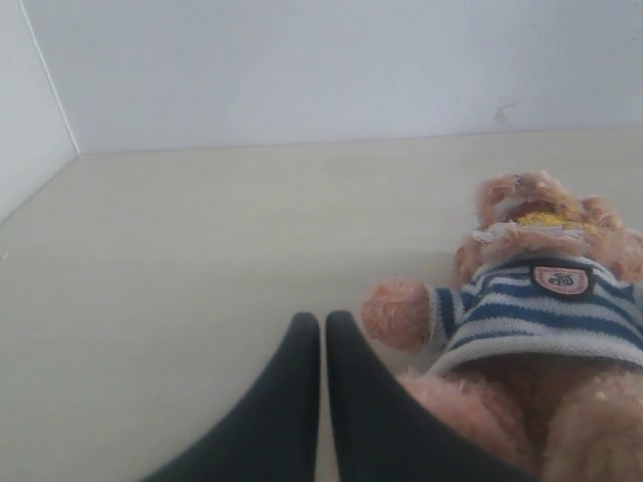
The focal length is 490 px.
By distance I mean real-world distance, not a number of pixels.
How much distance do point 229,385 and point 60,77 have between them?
0.507m

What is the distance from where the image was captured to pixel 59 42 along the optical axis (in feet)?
2.048

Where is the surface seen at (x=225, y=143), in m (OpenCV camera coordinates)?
(-0.129, -0.104, 0.678)

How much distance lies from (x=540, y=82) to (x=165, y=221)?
0.460 metres

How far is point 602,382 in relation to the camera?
22.2cm

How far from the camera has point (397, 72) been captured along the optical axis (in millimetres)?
599

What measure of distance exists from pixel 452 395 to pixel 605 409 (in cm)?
6.1

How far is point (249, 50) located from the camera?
23.72 inches

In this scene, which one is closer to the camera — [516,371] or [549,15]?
[516,371]

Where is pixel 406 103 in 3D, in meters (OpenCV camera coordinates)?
(0.109, -0.144, 0.620)

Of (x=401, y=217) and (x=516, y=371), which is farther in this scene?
(x=401, y=217)

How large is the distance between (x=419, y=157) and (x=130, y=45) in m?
0.383

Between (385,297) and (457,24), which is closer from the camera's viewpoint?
(385,297)

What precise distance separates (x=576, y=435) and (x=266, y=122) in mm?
529

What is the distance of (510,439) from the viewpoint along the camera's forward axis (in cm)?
22.5

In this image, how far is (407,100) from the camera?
0.617 metres

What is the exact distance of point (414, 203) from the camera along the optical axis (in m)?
0.525

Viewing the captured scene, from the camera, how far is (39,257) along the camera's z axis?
50.2 cm

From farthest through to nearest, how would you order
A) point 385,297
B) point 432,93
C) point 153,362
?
1. point 432,93
2. point 153,362
3. point 385,297

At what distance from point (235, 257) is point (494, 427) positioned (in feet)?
0.991

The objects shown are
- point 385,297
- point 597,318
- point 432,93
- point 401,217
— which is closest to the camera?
point 597,318

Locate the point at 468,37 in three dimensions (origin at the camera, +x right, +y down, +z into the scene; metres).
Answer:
(0.170, -0.206, 0.568)

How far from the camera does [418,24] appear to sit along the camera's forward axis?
22.23 inches
